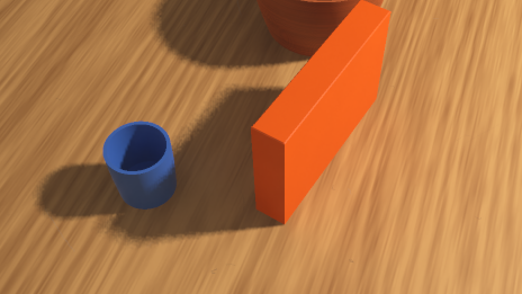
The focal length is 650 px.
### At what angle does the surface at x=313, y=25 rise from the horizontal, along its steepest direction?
78 deg

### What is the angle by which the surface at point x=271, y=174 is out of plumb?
0 deg

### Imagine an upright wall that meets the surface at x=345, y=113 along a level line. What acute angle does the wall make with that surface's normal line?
90 deg

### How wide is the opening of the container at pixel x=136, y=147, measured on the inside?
0.043 metres

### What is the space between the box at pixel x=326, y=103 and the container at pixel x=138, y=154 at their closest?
0.064 metres

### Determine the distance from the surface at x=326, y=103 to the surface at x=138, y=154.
0.162 metres

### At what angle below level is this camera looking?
52 deg

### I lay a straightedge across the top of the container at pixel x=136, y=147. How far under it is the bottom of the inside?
0.044 metres

